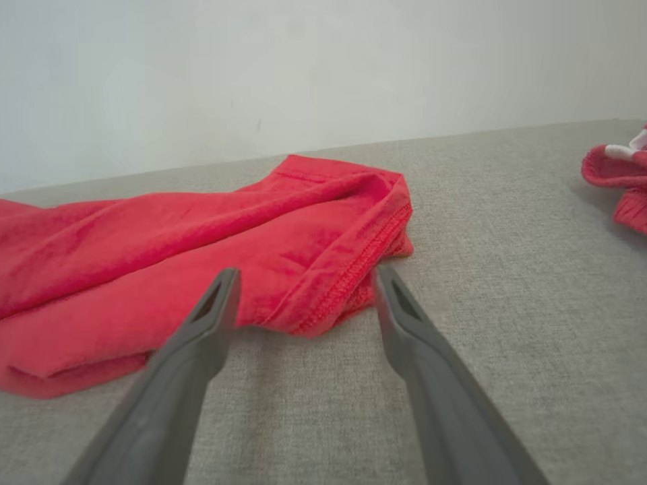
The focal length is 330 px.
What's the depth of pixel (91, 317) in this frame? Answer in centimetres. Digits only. 13.8
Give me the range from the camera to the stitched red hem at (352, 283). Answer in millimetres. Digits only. 140
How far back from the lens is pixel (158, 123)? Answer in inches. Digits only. 20.3
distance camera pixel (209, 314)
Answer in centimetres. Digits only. 9.1
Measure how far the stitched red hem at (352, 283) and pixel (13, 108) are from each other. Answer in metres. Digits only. 0.658
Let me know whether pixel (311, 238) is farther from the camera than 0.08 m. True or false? true
